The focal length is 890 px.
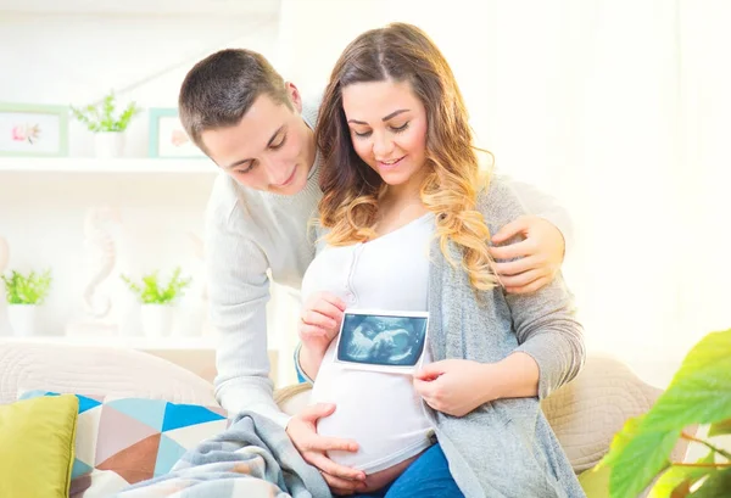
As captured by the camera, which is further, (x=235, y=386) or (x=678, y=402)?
(x=235, y=386)

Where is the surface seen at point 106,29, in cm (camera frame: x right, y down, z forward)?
(-90, -76, 308)

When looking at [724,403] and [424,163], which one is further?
[424,163]

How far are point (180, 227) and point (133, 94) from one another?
0.49m

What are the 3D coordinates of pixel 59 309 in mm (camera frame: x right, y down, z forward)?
(-1041, 207, 3014)

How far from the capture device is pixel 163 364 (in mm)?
1837

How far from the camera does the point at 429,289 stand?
1451 millimetres

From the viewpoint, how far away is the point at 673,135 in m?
2.27

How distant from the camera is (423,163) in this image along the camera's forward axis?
1569 millimetres

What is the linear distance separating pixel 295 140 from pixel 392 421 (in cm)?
54

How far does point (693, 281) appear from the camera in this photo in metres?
2.20

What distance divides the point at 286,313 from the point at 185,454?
130 cm

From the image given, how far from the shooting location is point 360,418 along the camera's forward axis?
4.65ft

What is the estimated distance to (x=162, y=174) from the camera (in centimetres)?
291

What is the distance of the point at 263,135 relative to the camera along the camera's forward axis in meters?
1.54

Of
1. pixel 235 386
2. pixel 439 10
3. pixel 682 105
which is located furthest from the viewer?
pixel 439 10

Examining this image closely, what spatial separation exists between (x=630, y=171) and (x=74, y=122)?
6.05 feet

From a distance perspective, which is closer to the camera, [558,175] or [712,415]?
[712,415]

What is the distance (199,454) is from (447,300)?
465 millimetres

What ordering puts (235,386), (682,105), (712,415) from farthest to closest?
(682,105) > (235,386) > (712,415)

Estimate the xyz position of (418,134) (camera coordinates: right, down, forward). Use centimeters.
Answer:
(9, -19, 149)

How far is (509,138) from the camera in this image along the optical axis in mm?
2500

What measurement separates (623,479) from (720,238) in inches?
73.1
